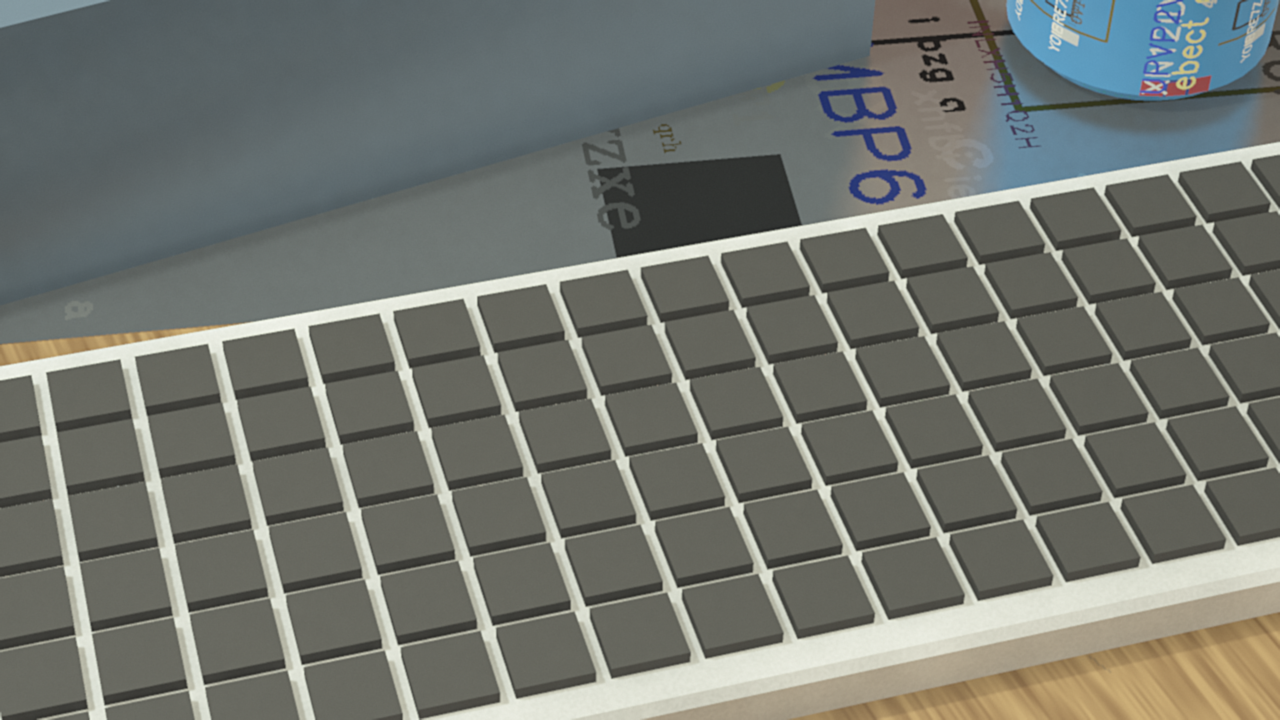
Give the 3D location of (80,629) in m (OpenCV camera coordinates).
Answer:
(-0.110, 0.053, 0.501)

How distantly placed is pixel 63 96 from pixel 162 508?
99mm

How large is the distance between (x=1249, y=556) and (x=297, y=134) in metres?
0.24

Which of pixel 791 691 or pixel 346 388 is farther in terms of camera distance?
pixel 346 388

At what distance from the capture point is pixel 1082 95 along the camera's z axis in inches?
25.79

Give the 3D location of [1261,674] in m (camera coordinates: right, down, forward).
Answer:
(0.126, 0.064, 0.517)

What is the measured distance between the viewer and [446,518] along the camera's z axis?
524 millimetres

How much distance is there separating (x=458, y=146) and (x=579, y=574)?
15.0 cm

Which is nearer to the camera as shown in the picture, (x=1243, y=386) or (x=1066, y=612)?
(x=1066, y=612)

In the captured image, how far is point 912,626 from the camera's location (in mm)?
506

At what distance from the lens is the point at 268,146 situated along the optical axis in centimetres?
59.5

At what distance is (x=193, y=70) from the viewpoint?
571 millimetres

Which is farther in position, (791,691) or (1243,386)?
(1243,386)

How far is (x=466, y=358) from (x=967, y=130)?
0.525 ft

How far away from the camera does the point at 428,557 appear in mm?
513

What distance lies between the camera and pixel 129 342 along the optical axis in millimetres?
582

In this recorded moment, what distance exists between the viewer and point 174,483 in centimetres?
52.6

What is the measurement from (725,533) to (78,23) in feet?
0.58

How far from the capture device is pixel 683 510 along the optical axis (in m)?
0.53

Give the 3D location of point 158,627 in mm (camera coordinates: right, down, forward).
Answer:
(-94, 52, 498)

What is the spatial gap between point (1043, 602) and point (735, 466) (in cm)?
7.0
